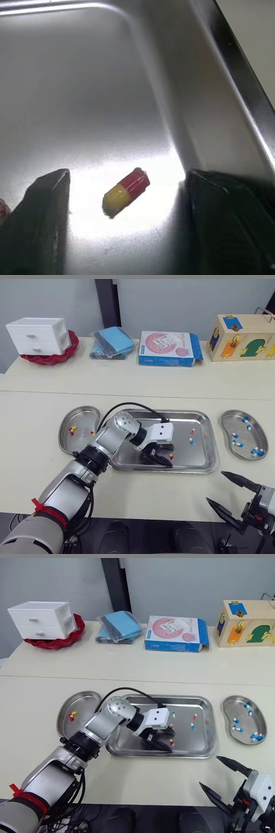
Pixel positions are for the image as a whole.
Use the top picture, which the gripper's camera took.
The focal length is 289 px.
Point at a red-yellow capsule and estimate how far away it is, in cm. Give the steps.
Location: (125, 190)
Endpoints: (103, 211), (145, 174)
Apparent size = √((145 - 103)² + (211 - 174)²) = 56 px
True size ≈ 2.0 cm
Distance from the camera = focal length · true size / apparent size = 289 · 2.0 / 56 = 10.3 cm
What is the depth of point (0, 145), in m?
0.11
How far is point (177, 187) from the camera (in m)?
0.11
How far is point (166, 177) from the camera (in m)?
0.11
